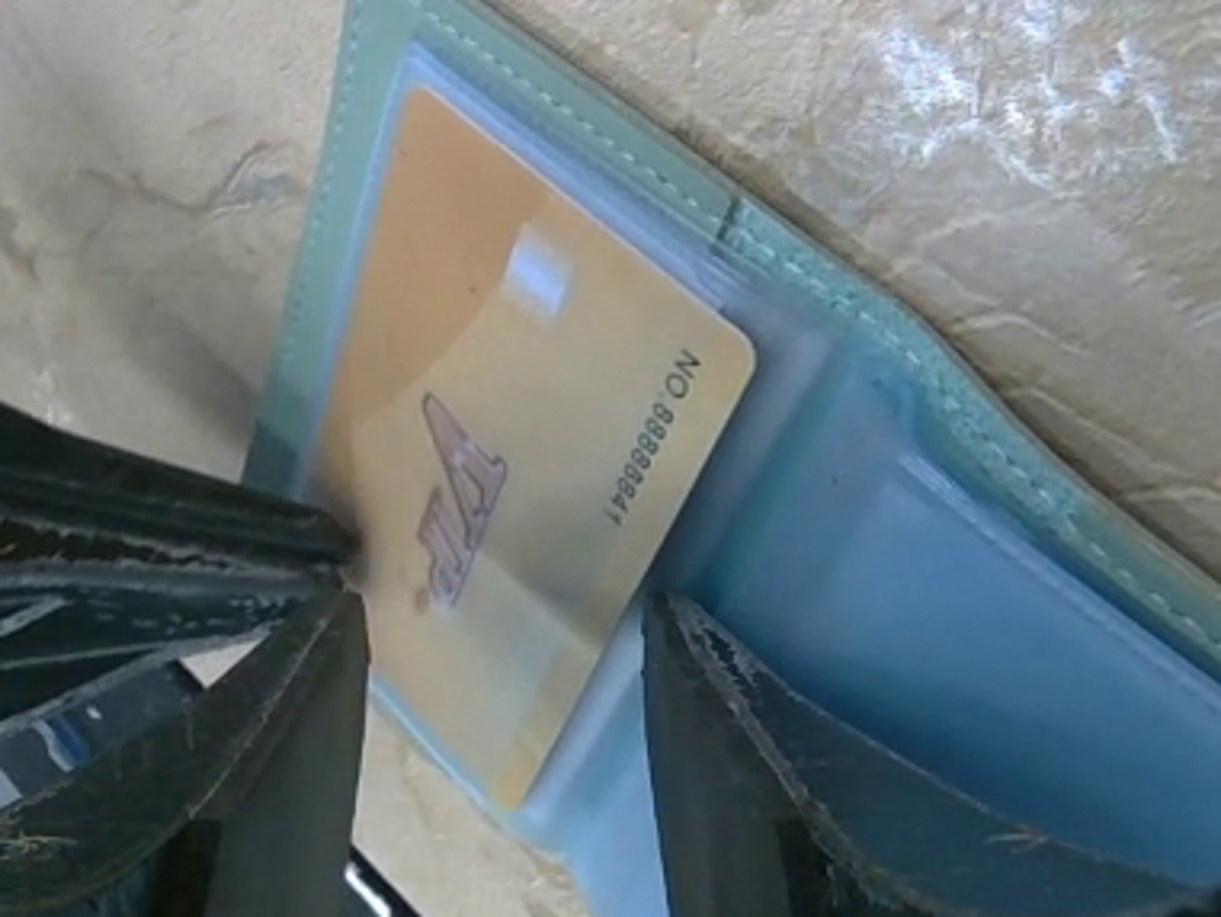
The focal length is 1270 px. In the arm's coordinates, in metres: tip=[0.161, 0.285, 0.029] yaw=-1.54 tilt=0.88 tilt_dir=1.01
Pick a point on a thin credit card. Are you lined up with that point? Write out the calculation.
Thin credit card: pixel (530, 402)
Spot straight below the gripper: (553, 594)
Error right in the picture: about -0.003 m
Error up in the picture: about 0.025 m
Picture right, in the arm's axes = (cos(yaw), sin(yaw)) = (cos(-1.54), sin(-1.54)) = (0.031, -1.000)
Picture up, in the arm's axes = (-sin(yaw), cos(yaw)) = (1.000, 0.031)
Move = error right * picture right + error up * picture up = -0.003 * (0.031, -1.000) + 0.025 * (1.000, 0.031) = (0.025, 0.004) m
New position = tip + move = (0.161, 0.285) + (0.025, 0.004) = (0.186, 0.289) m
Length of the move = sqrt(0.025^2 + 0.004^2) = 0.025 m
Lined up (within 0.02 m)? 0.025 >= 0.02, so no
